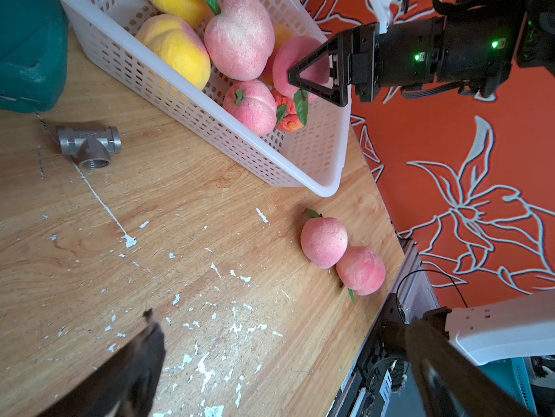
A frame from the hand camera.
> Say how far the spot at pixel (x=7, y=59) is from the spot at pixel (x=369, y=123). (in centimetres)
About 67.6 centimetres.
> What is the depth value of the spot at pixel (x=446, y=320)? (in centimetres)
About 43.3 centimetres.
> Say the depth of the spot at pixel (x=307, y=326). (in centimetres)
About 36.9 centimetres.
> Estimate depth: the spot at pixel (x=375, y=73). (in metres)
About 0.243 metres.
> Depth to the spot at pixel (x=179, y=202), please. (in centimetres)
About 28.1 centimetres.
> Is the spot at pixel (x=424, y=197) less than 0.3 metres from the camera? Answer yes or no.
No.
